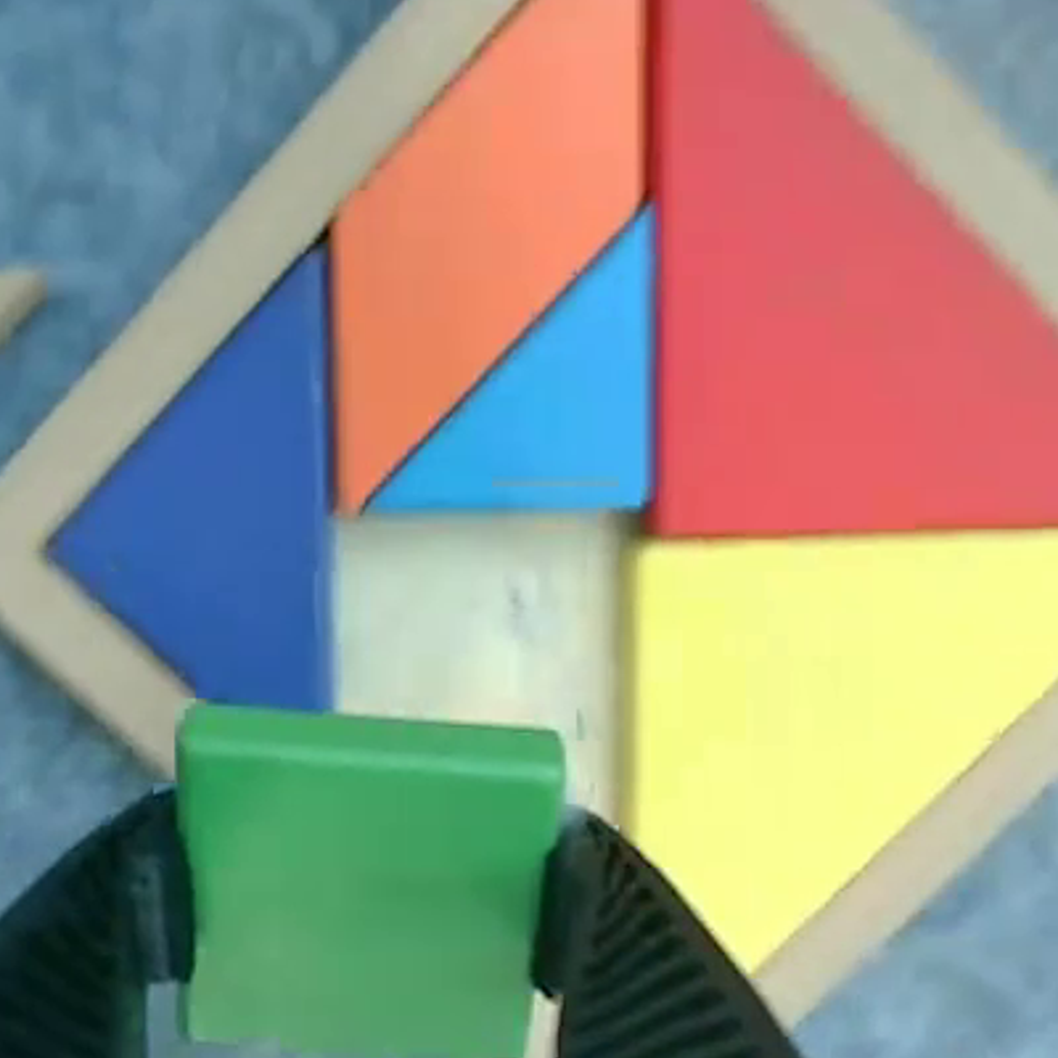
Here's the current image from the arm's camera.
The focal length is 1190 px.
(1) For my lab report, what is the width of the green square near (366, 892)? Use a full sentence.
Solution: A gripper closing on the green square near (366, 892) needs an opening of about 4 centimetres.
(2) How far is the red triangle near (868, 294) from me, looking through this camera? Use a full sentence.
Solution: From the lens, the red triangle near (868, 294) is about 14 centimetres away.
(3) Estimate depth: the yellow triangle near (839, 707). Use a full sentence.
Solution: The yellow triangle near (839, 707) is at a depth of 15 centimetres.
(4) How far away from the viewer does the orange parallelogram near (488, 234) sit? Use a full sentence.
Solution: In this image, the depth of the orange parallelogram near (488, 234) is roughly 14 centimetres.
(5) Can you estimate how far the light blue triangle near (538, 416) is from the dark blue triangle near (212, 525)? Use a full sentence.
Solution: The light blue triangle near (538, 416) lies at a distance from the dark blue triangle near (212, 525) of about 4 centimetres.
